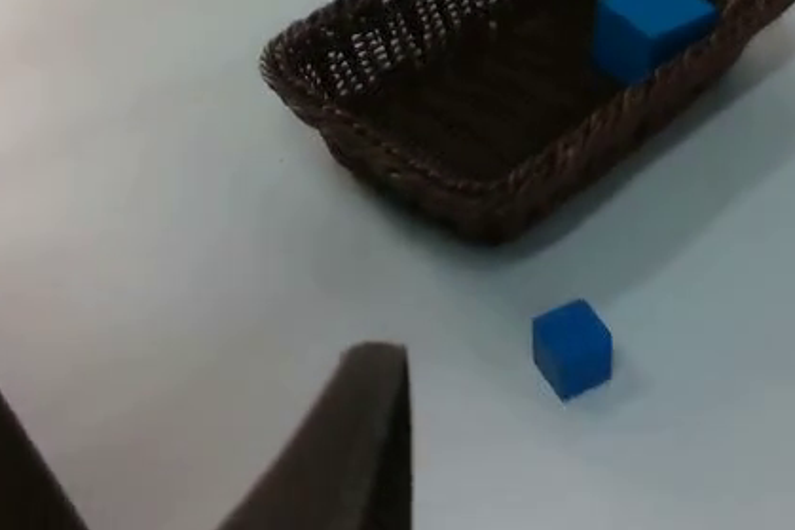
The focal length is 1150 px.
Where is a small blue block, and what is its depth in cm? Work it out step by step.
Pixel: (572, 342)
Opposite edges: (555, 310), (591, 388)
Apparent span = √((591 − 555)² + (388 − 310)²) = 86 px
True span ≈ 3.9 cm
Depth = focal length × true span ÷ apparent span = 1150 × 3.9 ÷ 86 = 52.2 cm
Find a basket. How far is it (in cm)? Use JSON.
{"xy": [446, 80], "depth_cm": 70.9}
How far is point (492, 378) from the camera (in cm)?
54.2
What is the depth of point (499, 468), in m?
0.504
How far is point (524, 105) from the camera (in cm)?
68.6
